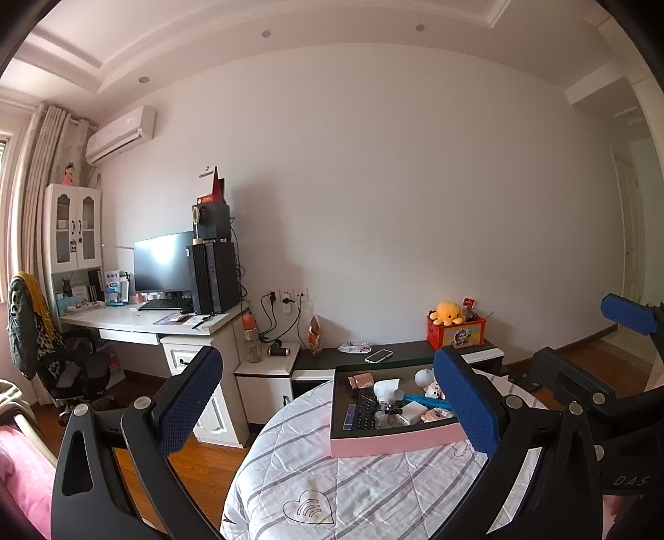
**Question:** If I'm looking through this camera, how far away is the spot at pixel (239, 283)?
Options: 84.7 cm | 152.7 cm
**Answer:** 152.7 cm

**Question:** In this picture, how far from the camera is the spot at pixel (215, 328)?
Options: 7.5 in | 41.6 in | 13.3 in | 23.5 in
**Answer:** 41.6 in

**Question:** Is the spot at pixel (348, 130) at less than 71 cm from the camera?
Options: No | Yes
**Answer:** No

